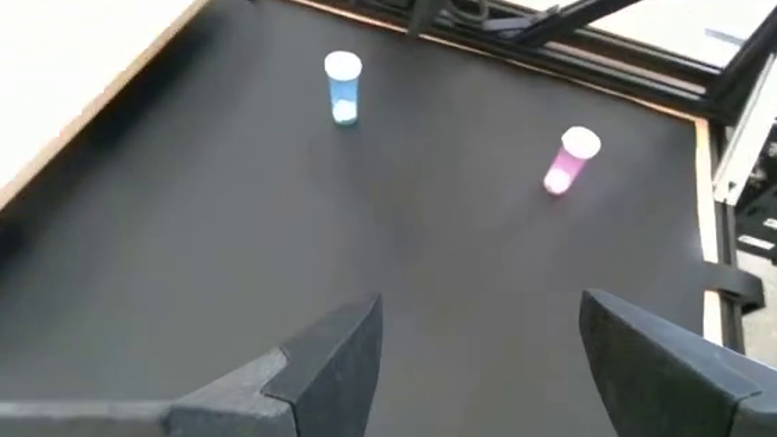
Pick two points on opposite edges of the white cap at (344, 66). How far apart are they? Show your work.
Actual span ≈ 2.9 cm
Opposite edges: (325, 66), (361, 66)
Span in the image = 361 - 325 = 36 px
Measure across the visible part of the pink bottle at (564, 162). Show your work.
Actual span ≈ 6.5 cm
Opposite edges: (545, 186), (591, 130)
Span in the image = √((591 - 545)² + (186 - 130)²) = 72 px
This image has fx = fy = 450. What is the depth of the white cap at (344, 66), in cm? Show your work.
Depth = focal length × actual span / span in the image = 450 × 2.9 / 36 = 36.2 cm
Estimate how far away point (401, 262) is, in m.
0.352
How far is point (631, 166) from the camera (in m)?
0.438
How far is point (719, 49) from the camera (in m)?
0.527
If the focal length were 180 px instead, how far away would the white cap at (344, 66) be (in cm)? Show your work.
Depth = focal length × actual span / span in the image = 180 × 2.9 / 36 = 14.5 cm
